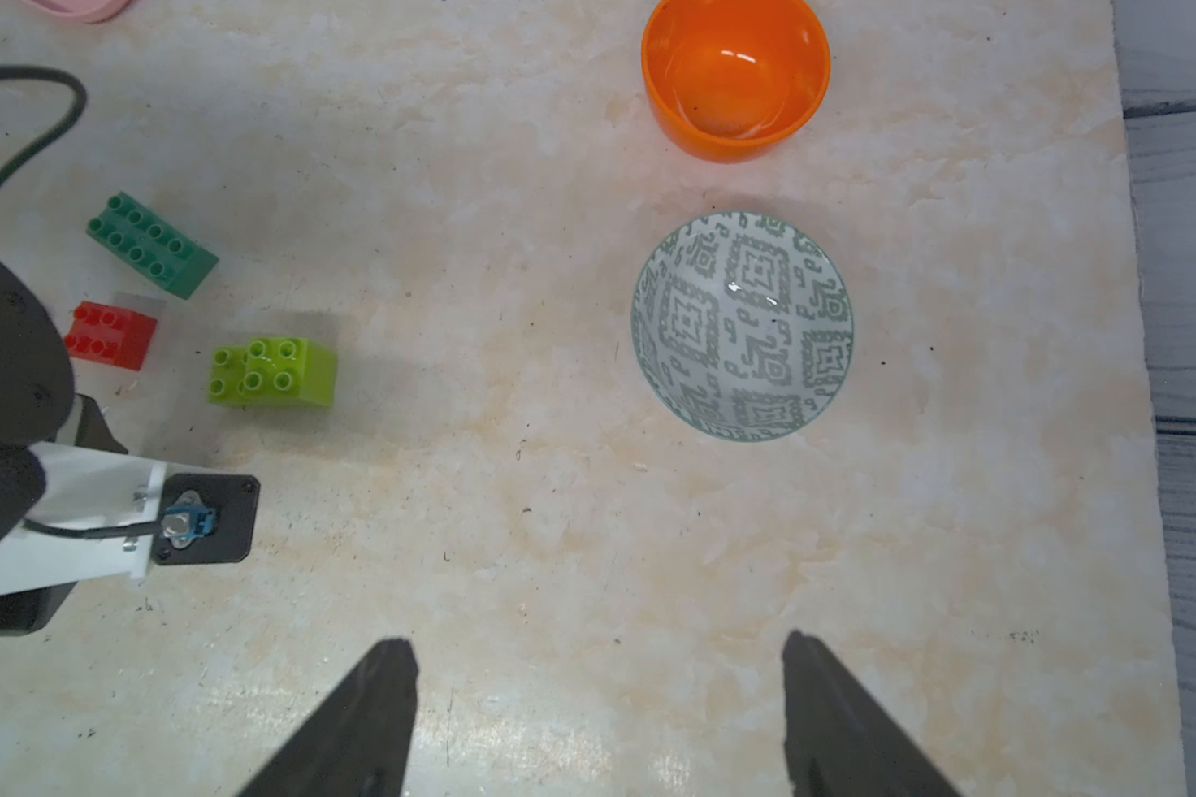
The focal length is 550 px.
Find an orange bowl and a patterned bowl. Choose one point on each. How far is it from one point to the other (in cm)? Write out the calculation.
Orange bowl: at (734, 50), depth ~ 34.3 cm
Patterned bowl: at (739, 321), depth ~ 31.8 cm
Difference across the image ~ 15.9 cm
Depth difference = 34.3 - 31.8 = 2.5 cm
Total distance = sqrt(difference across the image**2 + depth difference**2) = sqrt(15.9**2 + 2.5**2) = 16.1 cm
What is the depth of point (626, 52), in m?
0.369
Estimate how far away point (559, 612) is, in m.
0.302
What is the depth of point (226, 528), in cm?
21.4
